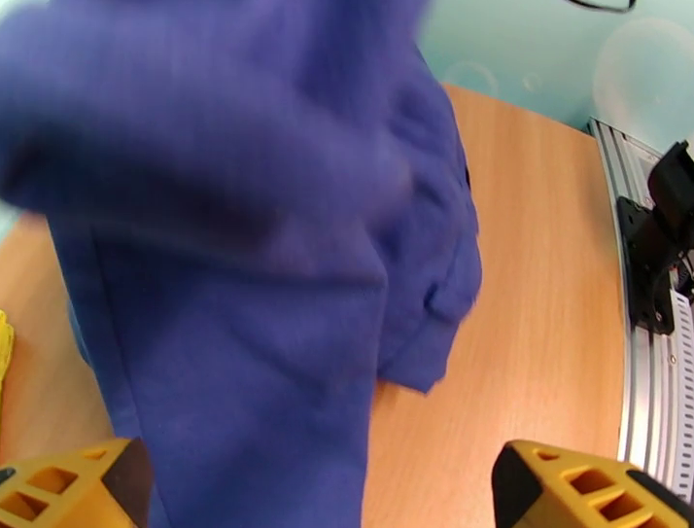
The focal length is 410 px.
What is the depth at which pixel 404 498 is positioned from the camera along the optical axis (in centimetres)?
24.7

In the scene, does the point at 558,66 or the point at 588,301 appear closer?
the point at 588,301

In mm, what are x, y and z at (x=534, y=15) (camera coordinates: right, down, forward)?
(303, -395, 498)

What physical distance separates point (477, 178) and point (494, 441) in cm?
29.3

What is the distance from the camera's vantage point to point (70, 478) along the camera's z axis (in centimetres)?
6.3

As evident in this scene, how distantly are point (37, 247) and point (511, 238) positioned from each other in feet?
1.736

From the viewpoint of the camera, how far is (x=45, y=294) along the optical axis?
0.333m

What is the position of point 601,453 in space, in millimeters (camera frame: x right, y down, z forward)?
(217, 156, 260)

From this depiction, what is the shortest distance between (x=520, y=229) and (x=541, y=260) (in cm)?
4.2

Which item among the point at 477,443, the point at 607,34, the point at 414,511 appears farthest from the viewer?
the point at 607,34

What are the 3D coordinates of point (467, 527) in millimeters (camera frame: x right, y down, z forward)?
(88, 185, 232)

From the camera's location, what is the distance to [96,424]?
0.263 meters

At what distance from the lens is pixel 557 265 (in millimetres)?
376

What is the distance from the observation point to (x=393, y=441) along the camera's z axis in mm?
273

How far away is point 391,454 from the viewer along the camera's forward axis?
0.877ft

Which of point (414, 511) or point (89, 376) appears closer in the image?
point (414, 511)

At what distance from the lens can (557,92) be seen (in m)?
0.584

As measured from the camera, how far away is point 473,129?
50.8 centimetres

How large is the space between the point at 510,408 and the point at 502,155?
323 mm

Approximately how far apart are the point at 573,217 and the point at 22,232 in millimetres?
671

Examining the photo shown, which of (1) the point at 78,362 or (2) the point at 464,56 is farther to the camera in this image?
(2) the point at 464,56

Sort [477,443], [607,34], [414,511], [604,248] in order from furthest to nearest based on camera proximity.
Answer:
[607,34], [604,248], [477,443], [414,511]

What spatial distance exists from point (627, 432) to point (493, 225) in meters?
0.252
